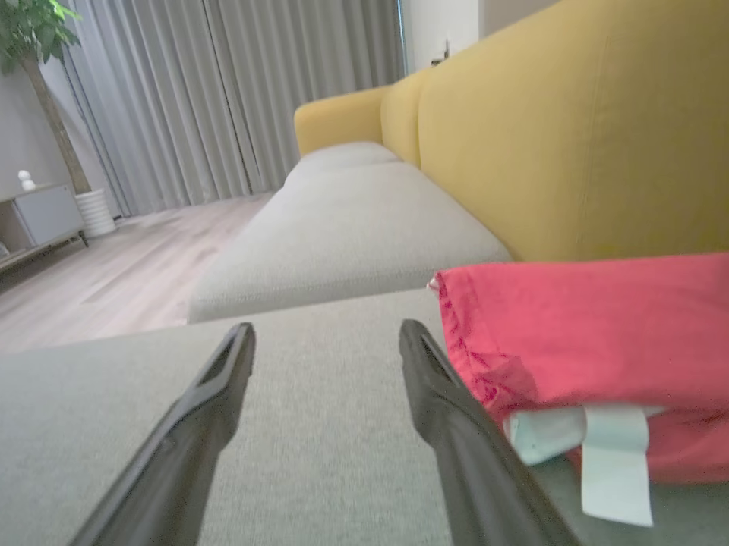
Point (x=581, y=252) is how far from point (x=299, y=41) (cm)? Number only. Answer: 337
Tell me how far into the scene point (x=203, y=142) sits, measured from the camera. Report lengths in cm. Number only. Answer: 342
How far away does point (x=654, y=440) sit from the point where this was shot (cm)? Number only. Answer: 18
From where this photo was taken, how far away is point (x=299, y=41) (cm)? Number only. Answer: 321
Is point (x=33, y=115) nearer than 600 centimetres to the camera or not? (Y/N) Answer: Y
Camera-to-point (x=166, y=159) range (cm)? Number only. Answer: 345
